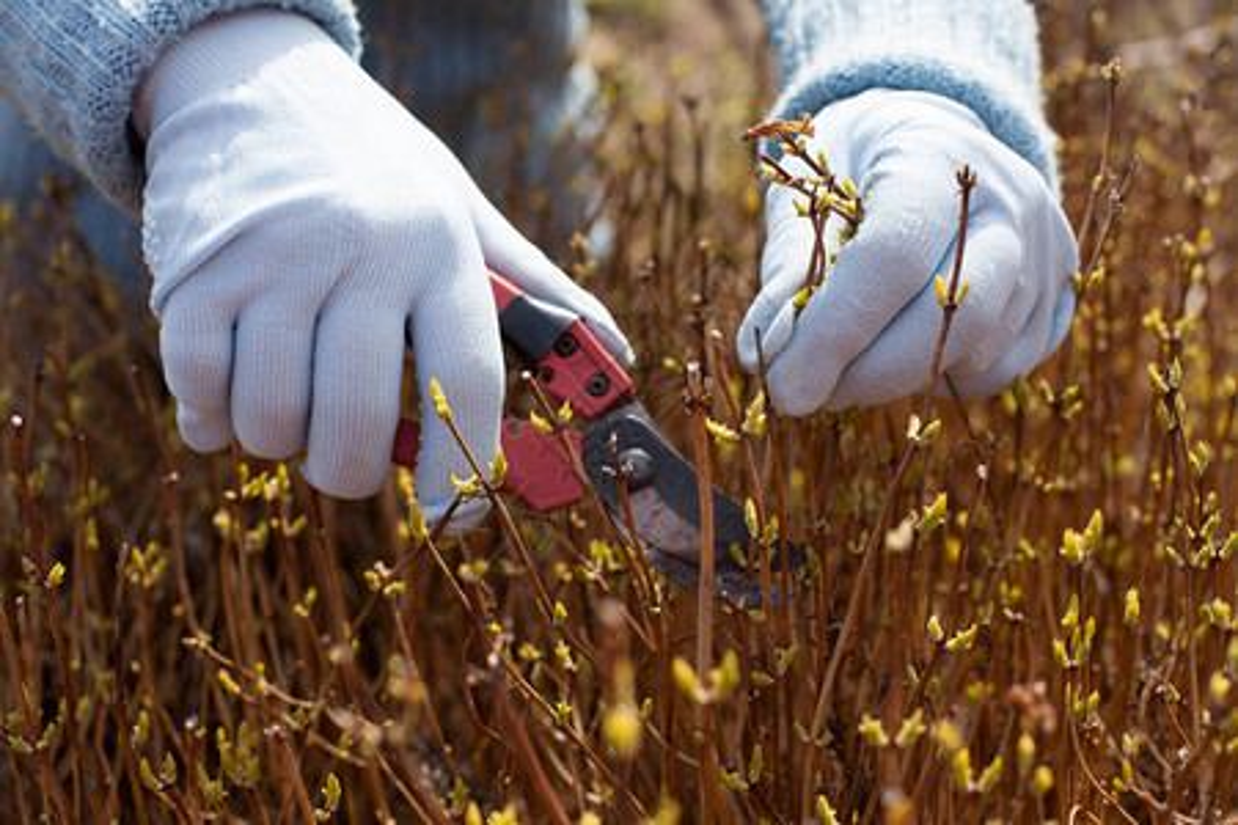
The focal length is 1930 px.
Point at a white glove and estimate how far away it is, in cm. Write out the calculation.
Pixel: (323, 259)
Endpoints: (191, 34), (477, 518)
Apparent size = sqrt((477 - 191)^2 + (518 - 34)^2) = 562 px
True size: about 14.7 cm
Depth = focal length * true size / apparent size = 1930 * 14.7 / 562 = 50.5 cm
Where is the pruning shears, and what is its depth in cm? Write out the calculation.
Pixel: (609, 452)
Endpoints: (491, 284), (760, 603)
Apparent size = sqrt((760 - 491)^2 + (603 - 284)^2) = 417 px
True size: about 11.1 cm
Depth = focal length * true size / apparent size = 1930 * 11.1 / 417 = 51.4 cm
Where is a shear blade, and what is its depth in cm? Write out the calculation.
Pixel: (672, 507)
Endpoints: (592, 424), (774, 603)
Apparent size = sqrt((774 - 592)^2 + (603 - 424)^2) = 255 px
True size: about 6.7 cm
Depth = focal length * true size / apparent size = 1930 * 6.7 / 255 = 50.7 cm
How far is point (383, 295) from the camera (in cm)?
49.9
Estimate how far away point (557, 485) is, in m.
0.519
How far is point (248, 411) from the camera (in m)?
0.503
